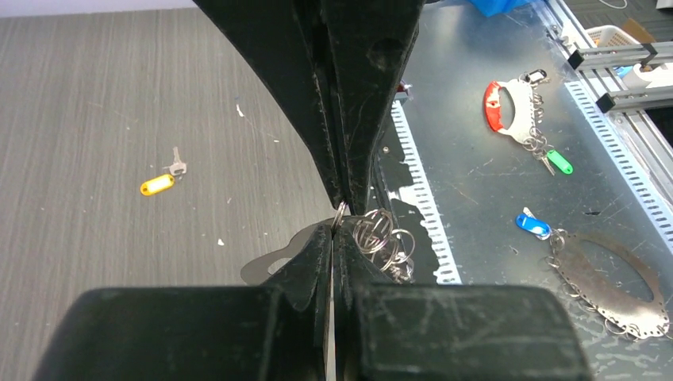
Estimate how far from the lens the surface at [349, 169] is.
A) 22 in
B) 5 in
C) 2 in
D) 10 in
B
Is the surface at [560, 223] less than 10 in out from the lens?
A) No
B) Yes
A
Range to the surface at [384, 175]?
A) 21 in
B) 10 in
A
depth from camera for the surface at [221, 35]
A) 12 in
B) 38 in
C) 26 in
D) 18 in
C
